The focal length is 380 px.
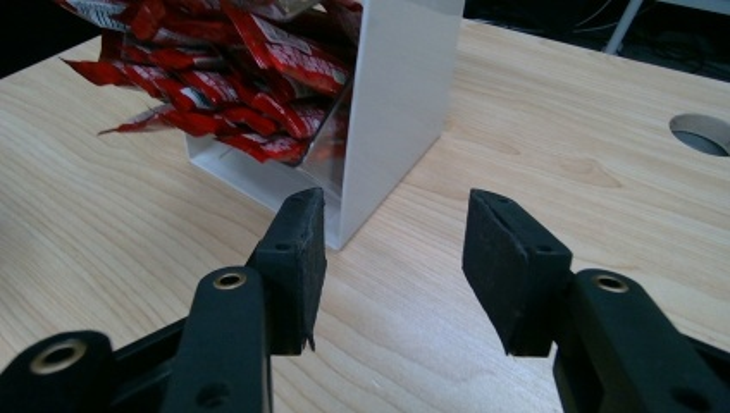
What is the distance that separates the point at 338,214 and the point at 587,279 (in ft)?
0.560

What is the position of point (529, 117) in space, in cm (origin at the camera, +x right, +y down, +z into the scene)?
(12.9, -6.9, 29.2)

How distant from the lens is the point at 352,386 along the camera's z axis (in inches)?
6.73

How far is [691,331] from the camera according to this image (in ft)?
0.599

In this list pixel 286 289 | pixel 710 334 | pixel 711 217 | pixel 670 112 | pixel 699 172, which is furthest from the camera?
pixel 670 112

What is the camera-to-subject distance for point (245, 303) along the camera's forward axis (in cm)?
6.5

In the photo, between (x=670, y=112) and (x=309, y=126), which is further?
(x=670, y=112)

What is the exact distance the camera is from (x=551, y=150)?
267mm

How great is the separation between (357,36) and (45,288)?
0.216 meters

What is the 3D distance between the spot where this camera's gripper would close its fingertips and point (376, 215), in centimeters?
12.1

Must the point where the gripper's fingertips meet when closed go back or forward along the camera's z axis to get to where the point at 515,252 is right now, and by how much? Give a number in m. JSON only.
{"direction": "back", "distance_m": 0.035}

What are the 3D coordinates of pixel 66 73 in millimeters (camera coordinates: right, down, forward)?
(-283, -126, 353)

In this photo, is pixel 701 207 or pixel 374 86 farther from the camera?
pixel 701 207

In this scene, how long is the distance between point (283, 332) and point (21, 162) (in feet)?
1.024

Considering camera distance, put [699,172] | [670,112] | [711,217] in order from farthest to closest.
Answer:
[670,112] → [699,172] → [711,217]

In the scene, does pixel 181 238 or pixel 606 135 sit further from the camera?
pixel 606 135

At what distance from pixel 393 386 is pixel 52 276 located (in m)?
0.200

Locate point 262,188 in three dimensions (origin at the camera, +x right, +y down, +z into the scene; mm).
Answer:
(-68, -12, 249)

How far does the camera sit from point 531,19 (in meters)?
1.462

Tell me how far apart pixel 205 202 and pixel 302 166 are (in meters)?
0.119

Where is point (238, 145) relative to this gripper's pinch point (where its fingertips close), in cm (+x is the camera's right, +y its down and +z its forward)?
(-5.8, -3.0, 3.3)

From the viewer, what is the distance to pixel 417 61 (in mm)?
191

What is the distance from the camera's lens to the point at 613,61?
341mm

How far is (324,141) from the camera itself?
0.539ft

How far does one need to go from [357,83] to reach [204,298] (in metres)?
0.114

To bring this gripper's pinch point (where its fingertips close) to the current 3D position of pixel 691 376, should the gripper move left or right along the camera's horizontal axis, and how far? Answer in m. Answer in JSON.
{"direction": "right", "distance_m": 0.035}

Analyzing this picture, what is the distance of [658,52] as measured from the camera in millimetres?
1518
